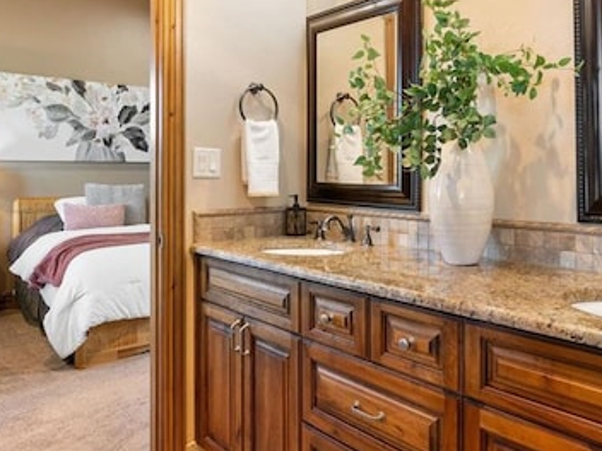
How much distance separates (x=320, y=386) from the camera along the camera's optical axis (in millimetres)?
1642

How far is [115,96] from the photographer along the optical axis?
5.59 metres

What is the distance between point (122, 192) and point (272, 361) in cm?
382

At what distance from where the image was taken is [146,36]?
5.81m

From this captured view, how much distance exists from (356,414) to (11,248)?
14.6 ft

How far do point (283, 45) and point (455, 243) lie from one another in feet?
4.37

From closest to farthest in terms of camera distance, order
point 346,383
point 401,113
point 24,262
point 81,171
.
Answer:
point 346,383 → point 401,113 → point 24,262 → point 81,171

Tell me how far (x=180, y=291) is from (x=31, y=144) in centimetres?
367

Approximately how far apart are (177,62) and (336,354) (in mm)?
1288

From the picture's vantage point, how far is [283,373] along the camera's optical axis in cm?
179

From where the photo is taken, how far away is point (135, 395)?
312 cm

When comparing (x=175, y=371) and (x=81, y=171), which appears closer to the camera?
(x=175, y=371)

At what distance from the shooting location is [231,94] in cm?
233

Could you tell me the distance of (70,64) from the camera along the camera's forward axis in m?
5.36

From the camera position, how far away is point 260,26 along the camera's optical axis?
239cm

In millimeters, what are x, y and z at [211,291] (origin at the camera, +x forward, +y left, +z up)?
(2175, 333, -244)

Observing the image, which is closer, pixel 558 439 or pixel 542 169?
pixel 558 439

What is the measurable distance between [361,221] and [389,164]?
0.90 ft

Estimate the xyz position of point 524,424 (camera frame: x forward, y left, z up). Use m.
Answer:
(1.09, -0.45, -0.40)

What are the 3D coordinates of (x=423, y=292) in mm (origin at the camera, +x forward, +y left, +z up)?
(1286, -291, -157)

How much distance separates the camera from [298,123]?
255 centimetres

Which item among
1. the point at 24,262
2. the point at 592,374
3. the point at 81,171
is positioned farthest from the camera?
the point at 81,171

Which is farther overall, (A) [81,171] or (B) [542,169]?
(A) [81,171]
